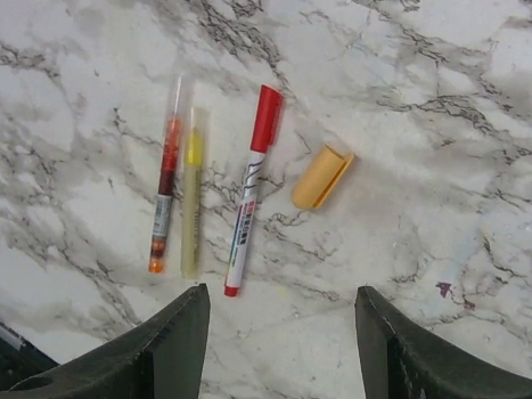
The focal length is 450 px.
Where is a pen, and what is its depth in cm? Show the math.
Pixel: (270, 99)
Opposite edges: (232, 297), (273, 88)
Apparent size = √((273 − 232)² + (297 − 88)²) = 213 px
Actual size ≈ 14.0 cm
Distance from the camera = focal length × actual size / apparent size = 450 × 14.0 / 213 = 29.6 cm
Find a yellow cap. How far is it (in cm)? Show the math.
Pixel: (329, 167)
Opposite edges: (300, 207), (338, 151)
Apparent size = √((338 − 300)² + (207 − 151)²) = 68 px
Actual size ≈ 4.0 cm
Distance from the camera = focal length × actual size / apparent size = 450 × 4.0 / 68 = 26.5 cm
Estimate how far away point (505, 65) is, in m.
0.245
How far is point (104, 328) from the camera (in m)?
0.360
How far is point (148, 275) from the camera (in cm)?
34.0
